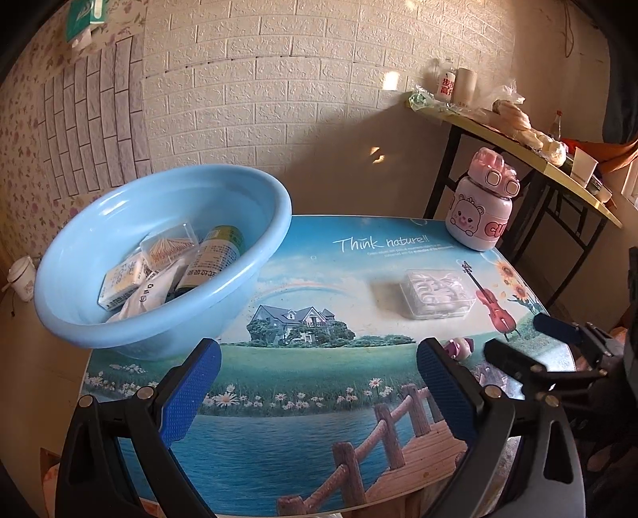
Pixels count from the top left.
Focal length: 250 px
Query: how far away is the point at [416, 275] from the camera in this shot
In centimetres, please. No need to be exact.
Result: 25
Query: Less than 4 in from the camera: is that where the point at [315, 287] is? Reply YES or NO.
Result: NO
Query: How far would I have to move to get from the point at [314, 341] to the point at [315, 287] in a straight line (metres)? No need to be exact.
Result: 0.07
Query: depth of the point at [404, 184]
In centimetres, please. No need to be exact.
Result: 89
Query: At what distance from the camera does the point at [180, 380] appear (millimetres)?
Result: 73
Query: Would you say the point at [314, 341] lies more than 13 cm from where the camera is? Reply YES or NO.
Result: YES
